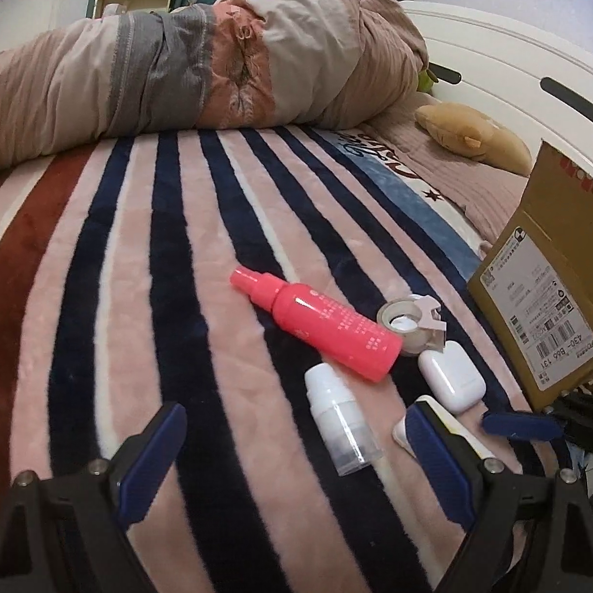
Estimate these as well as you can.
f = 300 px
> how far is the tape dispenser @ (414, 323) from the pink spray bottle @ (321, 323) in real life
A rough figure will do.
3 inches
> how far between the yellow plush toy @ (471, 132) and the striped blanket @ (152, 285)
A rough figure will do.
21 inches
> What's the distance to the striped blanket from the camera position? A rough figure will do.
7 inches
